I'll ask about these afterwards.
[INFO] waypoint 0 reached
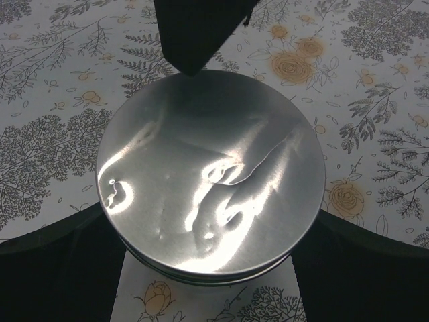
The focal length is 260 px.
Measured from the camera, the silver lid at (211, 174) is 9.0 cm away.
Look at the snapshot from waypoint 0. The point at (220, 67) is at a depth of 25.8 cm.
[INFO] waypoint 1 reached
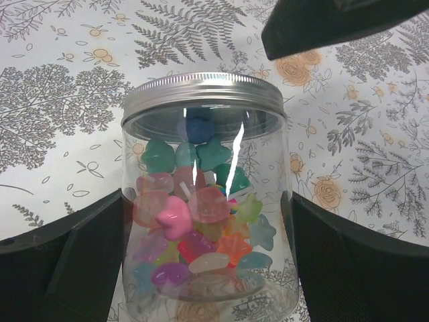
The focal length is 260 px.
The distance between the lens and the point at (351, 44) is 34.5 cm.
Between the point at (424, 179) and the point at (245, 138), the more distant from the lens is the point at (424, 179).
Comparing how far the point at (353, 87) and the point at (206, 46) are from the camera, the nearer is the point at (206, 46).
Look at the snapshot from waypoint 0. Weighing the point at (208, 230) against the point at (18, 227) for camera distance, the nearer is the point at (208, 230).
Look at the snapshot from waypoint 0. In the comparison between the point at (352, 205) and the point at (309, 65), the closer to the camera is the point at (352, 205).
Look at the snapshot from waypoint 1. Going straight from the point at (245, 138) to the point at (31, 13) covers 23.2 cm.
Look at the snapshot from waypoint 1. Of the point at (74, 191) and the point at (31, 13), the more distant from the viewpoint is the point at (31, 13).
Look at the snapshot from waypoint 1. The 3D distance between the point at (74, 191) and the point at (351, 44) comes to 37.1 cm.
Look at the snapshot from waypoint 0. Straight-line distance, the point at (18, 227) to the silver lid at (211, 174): 15.9 cm.
